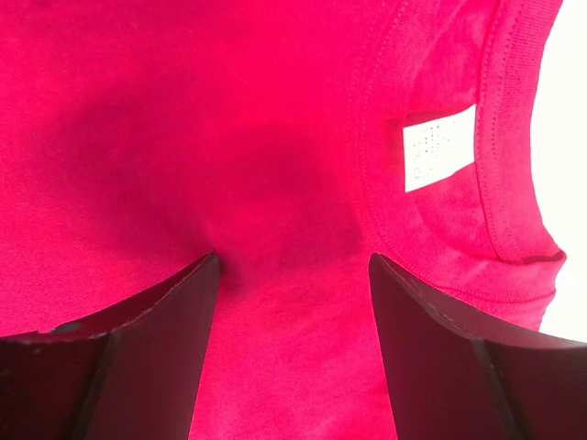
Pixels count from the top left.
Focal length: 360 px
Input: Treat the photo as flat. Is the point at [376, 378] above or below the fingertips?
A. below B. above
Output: A
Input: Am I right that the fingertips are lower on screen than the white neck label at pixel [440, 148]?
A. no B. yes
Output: B
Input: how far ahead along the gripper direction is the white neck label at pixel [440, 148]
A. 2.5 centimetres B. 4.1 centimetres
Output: B
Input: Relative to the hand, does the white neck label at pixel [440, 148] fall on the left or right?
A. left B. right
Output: B
